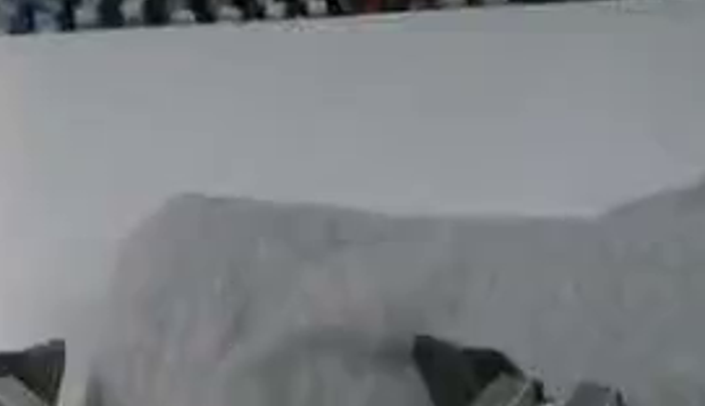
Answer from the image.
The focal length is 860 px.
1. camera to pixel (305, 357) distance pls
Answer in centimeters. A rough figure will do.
26 centimeters.
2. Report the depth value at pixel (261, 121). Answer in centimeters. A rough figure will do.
44 centimeters.
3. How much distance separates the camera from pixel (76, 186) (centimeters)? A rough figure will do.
37 centimeters.
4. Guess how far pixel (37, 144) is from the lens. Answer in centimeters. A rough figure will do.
40 centimeters.
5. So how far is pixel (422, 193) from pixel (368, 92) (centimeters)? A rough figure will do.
11 centimeters.
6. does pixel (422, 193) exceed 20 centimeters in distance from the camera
Yes.
